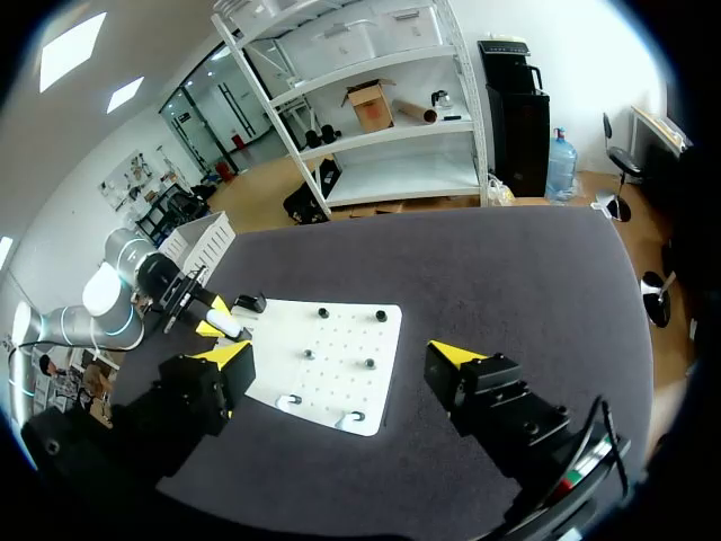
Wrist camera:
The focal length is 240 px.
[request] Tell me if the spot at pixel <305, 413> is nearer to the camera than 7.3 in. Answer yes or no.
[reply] no
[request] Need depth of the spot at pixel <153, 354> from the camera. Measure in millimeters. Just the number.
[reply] 415
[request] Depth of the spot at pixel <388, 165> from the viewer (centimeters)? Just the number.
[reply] 174.5
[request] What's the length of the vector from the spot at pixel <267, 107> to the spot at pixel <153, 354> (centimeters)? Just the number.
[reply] 139.5
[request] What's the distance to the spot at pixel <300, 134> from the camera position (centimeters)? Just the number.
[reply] 324.6
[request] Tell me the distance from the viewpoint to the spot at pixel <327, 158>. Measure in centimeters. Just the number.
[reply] 222.0
